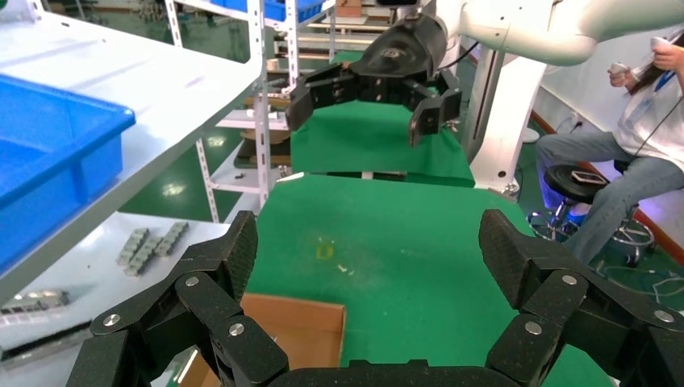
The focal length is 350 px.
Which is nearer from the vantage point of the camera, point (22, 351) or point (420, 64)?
point (420, 64)

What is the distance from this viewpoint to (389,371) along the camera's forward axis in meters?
0.071

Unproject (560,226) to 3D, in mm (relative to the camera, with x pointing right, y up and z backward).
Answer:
(1276, -170, -2043)

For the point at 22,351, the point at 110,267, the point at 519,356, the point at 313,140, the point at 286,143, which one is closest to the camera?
the point at 519,356

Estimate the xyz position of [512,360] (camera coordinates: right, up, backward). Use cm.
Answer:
(3.7, -3.5, -7.5)

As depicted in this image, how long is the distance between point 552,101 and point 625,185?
6.582 feet

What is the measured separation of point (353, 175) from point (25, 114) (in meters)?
1.115

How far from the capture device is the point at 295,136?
1.368 m

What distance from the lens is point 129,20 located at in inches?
186.34

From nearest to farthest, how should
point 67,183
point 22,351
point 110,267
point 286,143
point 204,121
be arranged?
1. point 67,183
2. point 204,121
3. point 22,351
4. point 110,267
5. point 286,143

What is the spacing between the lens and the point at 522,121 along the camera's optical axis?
1.778 m

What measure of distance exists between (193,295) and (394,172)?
4.397 feet

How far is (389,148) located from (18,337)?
3.752 feet

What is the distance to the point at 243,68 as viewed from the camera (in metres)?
0.670

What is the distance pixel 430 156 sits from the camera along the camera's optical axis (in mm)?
1350

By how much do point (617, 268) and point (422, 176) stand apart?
1445 mm

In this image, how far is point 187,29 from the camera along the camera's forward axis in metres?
4.676

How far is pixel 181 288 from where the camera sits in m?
0.103

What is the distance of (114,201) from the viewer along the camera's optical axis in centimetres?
33.6

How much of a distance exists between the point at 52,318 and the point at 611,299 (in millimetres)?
870

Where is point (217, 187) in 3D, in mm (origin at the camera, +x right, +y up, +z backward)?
(-603, 50, -1681)

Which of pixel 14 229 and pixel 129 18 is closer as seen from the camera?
pixel 14 229
